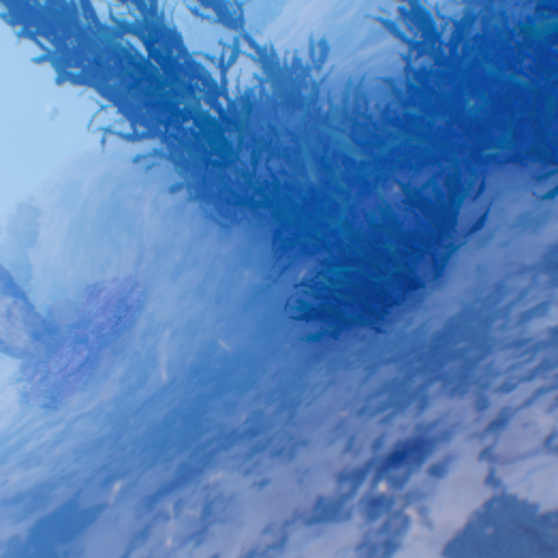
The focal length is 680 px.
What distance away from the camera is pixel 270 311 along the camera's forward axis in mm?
9263

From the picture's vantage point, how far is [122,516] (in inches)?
256

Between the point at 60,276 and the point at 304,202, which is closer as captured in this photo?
the point at 304,202

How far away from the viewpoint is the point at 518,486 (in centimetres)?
378

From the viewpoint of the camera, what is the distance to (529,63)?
8680 millimetres

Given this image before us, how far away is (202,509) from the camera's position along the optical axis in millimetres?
5787

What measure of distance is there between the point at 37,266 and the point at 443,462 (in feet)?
59.2

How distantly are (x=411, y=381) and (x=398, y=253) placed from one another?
217 centimetres

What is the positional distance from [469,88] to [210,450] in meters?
5.12

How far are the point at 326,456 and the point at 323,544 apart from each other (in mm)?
986

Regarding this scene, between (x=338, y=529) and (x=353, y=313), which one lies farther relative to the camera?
(x=353, y=313)

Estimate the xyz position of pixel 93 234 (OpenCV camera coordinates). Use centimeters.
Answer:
(-417, -93, 1493)

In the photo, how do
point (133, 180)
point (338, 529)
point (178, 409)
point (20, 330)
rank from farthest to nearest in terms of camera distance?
point (133, 180), point (20, 330), point (178, 409), point (338, 529)

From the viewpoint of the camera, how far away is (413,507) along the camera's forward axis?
420cm

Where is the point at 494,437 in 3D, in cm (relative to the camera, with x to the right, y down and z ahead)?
(130, 99, 429)

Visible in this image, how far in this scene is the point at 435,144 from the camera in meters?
8.40

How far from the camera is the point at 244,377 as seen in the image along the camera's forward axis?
8.25 m

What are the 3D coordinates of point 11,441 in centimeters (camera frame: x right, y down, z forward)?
(-536, 327, 1288)

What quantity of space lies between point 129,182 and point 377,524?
11.8m

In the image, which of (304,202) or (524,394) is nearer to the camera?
(524,394)

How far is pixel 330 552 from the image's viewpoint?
4.33 meters

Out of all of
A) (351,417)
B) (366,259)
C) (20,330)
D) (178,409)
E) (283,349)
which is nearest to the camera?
(351,417)

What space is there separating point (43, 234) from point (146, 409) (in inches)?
497
